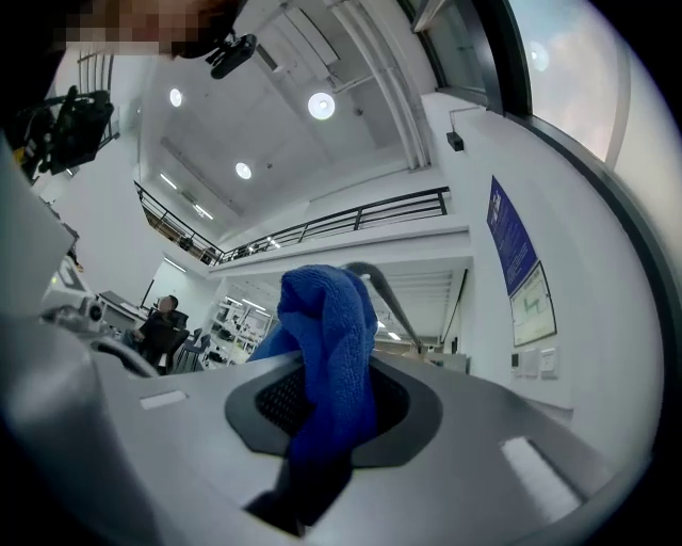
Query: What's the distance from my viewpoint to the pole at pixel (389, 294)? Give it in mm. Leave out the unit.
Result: 275
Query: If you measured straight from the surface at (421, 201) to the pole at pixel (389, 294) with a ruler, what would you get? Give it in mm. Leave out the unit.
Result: 2400
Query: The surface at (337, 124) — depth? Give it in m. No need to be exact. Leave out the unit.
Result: 2.96
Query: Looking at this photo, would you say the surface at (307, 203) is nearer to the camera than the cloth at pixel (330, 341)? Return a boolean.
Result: False
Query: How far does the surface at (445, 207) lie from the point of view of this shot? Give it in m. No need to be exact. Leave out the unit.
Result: 1.91
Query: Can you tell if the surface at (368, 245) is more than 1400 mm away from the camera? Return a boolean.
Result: True
